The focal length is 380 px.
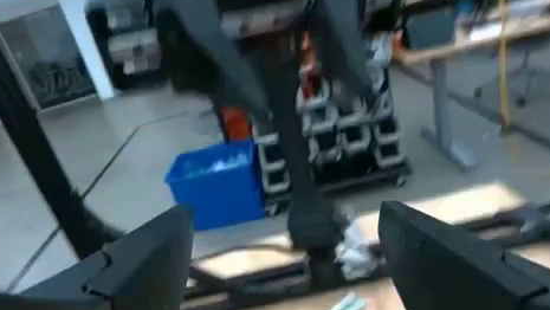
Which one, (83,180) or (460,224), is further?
(83,180)

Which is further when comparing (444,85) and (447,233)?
(444,85)

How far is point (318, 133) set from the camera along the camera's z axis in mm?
2245

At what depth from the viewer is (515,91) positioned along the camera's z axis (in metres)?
3.151

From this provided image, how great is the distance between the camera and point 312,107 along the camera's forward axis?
2.203 m

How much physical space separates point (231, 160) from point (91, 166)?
217.1 centimetres

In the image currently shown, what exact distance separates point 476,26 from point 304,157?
208.5cm

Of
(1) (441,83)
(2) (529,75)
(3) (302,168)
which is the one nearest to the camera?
(3) (302,168)

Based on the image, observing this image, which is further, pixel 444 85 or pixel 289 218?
pixel 444 85

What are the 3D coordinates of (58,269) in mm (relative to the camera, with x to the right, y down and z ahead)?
(-1387, 732, 2352)

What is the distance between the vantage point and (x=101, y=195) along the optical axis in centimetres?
319.7

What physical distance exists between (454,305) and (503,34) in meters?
2.320

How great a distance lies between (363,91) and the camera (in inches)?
7.13

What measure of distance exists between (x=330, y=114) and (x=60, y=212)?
5.972 ft

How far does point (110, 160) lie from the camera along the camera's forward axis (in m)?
3.935

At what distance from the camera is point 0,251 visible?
2.737 m

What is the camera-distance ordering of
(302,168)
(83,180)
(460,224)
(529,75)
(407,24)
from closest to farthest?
(302,168)
(460,224)
(407,24)
(529,75)
(83,180)

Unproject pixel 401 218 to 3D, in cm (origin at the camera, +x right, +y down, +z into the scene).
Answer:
(3.0, 1.5, 9.4)

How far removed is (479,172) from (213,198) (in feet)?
5.168

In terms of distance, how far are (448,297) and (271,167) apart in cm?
226.0

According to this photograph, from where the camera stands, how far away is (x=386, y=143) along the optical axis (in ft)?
7.529

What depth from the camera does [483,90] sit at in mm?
3354

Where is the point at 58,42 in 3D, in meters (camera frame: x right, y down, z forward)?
(-3.107, -1.621, 5.243)
